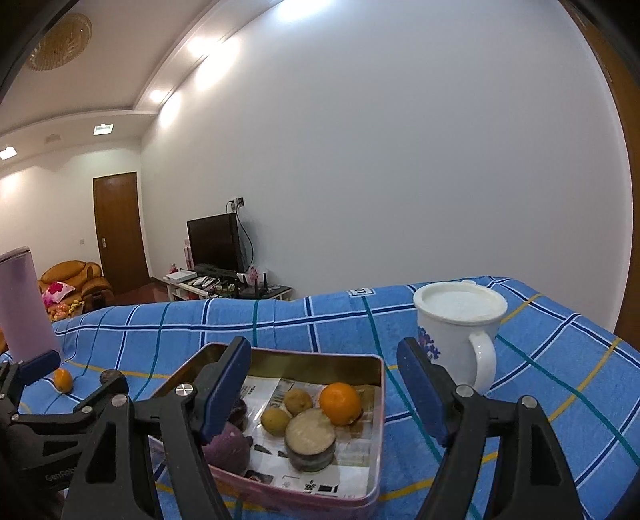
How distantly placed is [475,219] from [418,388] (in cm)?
109.5

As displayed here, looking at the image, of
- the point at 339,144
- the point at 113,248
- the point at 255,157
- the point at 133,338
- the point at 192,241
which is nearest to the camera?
the point at 133,338

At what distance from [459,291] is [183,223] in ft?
9.392

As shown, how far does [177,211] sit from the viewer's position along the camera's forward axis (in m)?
2.472

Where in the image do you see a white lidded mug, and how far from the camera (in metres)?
[459, 332], 0.183 metres

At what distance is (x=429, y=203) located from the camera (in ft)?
3.382

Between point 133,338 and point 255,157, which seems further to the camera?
point 255,157

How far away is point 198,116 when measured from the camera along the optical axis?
6.174ft

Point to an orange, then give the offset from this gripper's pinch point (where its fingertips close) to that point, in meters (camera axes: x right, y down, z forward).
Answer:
(340, 403), offset (0.014, 0.072, 0.060)

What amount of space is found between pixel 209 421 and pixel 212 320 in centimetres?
28.7

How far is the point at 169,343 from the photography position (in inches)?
11.61

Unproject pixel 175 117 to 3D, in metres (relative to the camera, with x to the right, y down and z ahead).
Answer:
(-1.827, -1.964, 2.169)

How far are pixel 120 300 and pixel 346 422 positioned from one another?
14.028 feet

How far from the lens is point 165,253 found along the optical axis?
300.2cm

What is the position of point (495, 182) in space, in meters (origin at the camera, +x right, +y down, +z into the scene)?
(0.750, -0.404, 0.819)

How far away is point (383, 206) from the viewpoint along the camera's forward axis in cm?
116.7

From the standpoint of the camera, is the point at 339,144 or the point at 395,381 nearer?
the point at 395,381

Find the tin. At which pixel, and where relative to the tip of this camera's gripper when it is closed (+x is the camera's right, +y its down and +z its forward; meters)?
[303,355], offset (-0.021, 0.045, 0.110)

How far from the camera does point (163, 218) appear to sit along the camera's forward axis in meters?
2.814

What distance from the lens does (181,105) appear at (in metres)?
2.054
